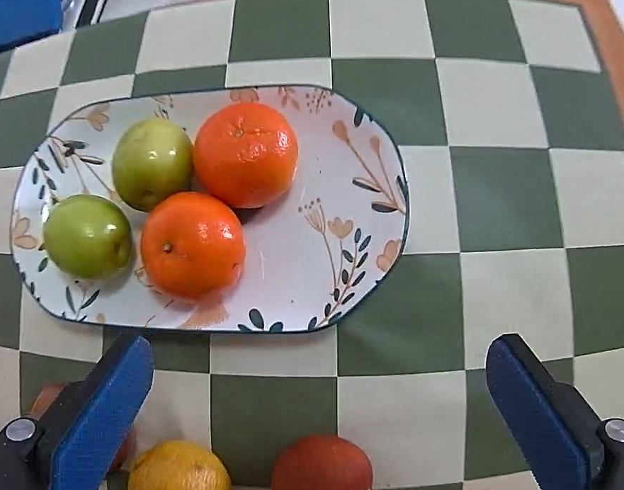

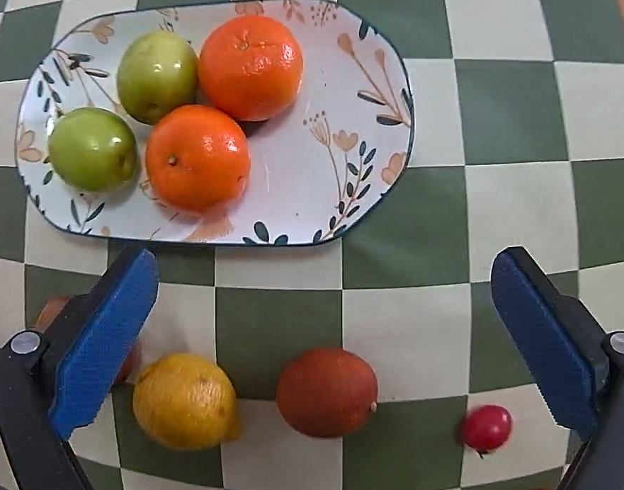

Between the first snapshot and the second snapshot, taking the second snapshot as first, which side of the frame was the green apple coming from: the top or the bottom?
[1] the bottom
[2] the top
2
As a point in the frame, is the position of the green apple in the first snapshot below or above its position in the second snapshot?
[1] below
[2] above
1
